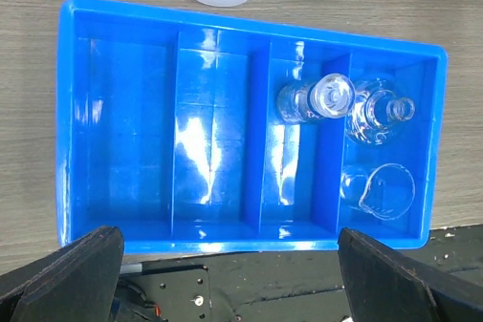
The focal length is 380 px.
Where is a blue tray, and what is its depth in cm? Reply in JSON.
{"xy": [170, 140], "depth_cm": 38.2}
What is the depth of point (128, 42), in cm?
36.3
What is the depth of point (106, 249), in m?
0.130
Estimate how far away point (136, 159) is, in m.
0.381
